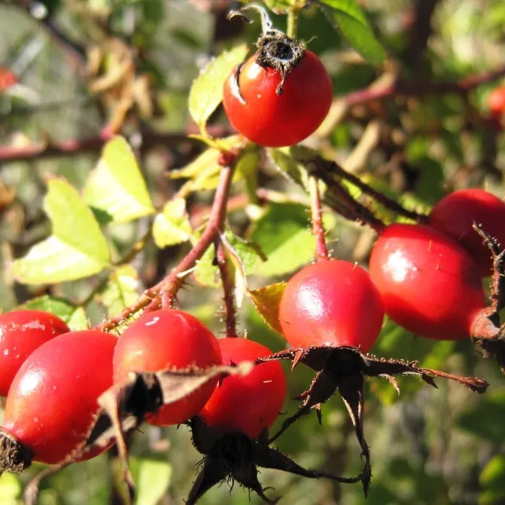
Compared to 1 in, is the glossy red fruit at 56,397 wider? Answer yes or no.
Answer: no
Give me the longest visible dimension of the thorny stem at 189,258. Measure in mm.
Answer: 26 mm
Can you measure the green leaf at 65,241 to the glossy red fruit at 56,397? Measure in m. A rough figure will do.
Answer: 0.04 m
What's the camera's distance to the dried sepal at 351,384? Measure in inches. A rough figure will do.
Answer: 4 in
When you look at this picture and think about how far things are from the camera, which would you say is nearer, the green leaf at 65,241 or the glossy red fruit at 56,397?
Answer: the glossy red fruit
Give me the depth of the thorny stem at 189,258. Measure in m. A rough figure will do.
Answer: 0.11 m
